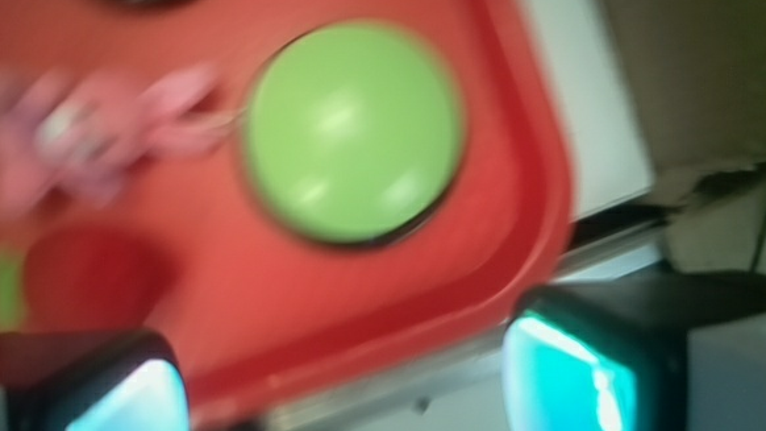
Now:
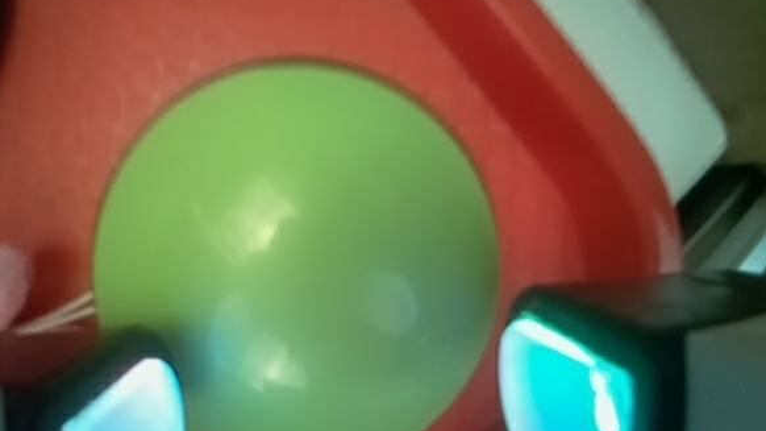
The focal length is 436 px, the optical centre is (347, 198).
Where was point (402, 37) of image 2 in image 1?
[462, 41]
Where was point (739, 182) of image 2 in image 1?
[645, 219]
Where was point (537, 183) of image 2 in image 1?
[509, 157]
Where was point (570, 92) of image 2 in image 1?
[539, 100]
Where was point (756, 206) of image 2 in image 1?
[653, 234]
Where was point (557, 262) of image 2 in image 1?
[503, 210]
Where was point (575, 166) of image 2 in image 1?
[531, 149]
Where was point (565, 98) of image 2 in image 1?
[535, 102]
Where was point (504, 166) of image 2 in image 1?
[493, 139]
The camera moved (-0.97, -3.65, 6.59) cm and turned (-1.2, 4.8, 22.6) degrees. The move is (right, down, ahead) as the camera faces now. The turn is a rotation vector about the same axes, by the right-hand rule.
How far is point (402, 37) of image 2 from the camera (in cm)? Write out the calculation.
In image 1: (462, 41)
Lens distortion: small
Corrected for the turn = (462, 41) rotated by (1.2, -4.8, -22.6) degrees = (355, 8)
Shift in x = 355 - 402 = -47 px
Pixels from centre = 355 - 347 = 8 px
Depth = (focal length · move right - pixels from centre · move ahead) / shift = (436 · (-0.97) - 8 · 6.59) / (-47) = (-422.92 - 52.72) / (-47) = -475.64 / (-47) = 10.1 cm
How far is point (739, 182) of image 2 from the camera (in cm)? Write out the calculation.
In image 1: (645, 219)
Lens distortion: too large to triangulate
Depth by eye ≈ 11.4 cm
